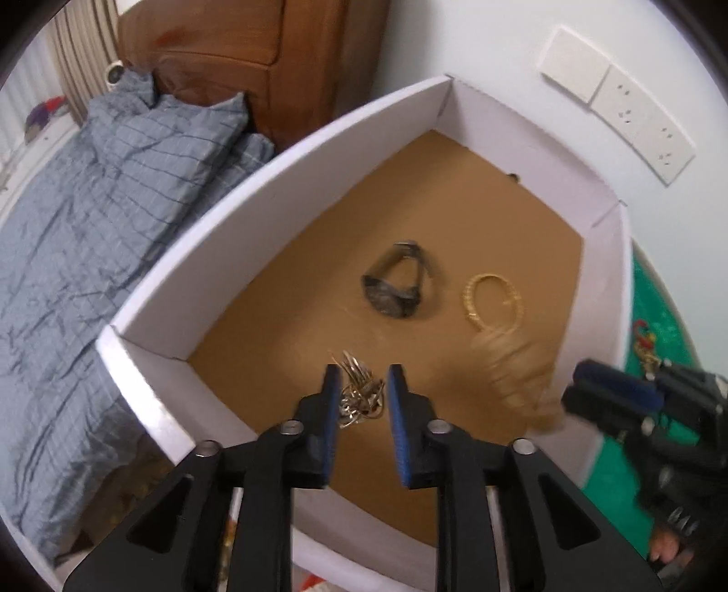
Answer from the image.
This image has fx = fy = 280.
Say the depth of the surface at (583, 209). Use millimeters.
Roughly 294 millimeters.
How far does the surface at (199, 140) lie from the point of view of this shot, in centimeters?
Roughly 47.1 centimeters.
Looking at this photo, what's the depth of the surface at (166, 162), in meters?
Roughly 0.501 meters.
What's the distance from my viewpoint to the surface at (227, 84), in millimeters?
Roughly 461 millimeters.
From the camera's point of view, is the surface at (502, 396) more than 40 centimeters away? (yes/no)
No.
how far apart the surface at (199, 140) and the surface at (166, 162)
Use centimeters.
Roughly 12.4 centimeters.
